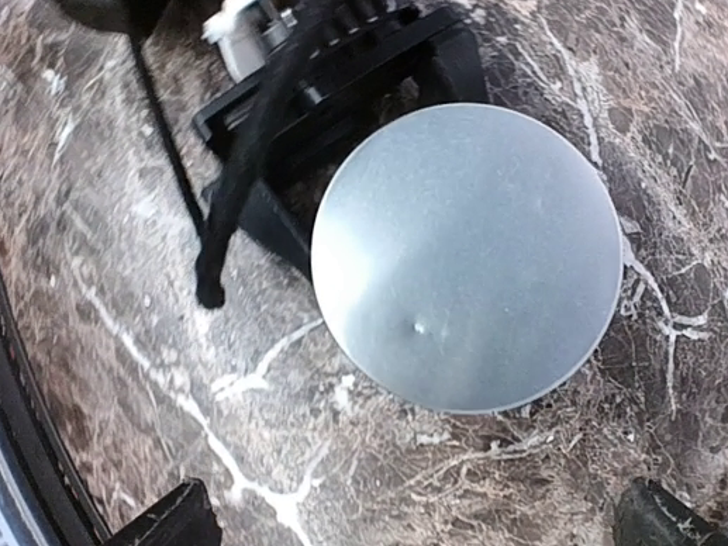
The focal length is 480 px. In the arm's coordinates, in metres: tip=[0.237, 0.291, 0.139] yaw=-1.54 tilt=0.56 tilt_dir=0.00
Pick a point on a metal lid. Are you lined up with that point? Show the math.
Metal lid: at (466, 238)
Where the gripper would land: (412, 408)
Error right in the image ~ 0.014 m
Error up in the image ~ 0.064 m
Image right, in the arm's axes = (cos(yaw), sin(yaw)) = (cos(-1.54), sin(-1.54)) = (0.031, -1.000)
Image up, in the arm's axes = (-sin(yaw), cos(yaw)) = (1.000, 0.031)
Move = error right * image right + error up * image up = 0.014 * (0.031, -1.000) + 0.064 * (1.000, 0.031) = (0.064, -0.012) m
New position = tip + move = (0.237, 0.291) + (0.064, -0.012) = (0.301, 0.279) m
Length of the move = sqrt(0.064**2 + (-0.012)**2) = 0.065 m
Lined up (within 0.02 m)? 0.065 >= 0.02, so no
